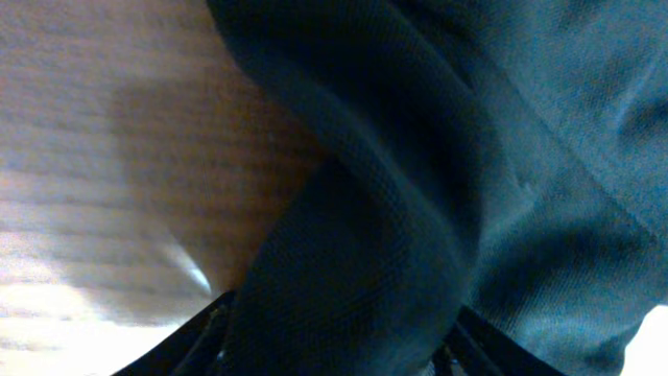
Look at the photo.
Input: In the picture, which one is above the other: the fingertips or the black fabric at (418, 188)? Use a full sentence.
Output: In the picture, the black fabric at (418, 188) is above the fingertips.
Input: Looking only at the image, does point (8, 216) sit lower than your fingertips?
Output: No.
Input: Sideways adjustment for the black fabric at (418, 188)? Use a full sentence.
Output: Seen from the wrist camera, the black fabric at (418, 188) is offset from the fingertips by 2.0 centimeters right.
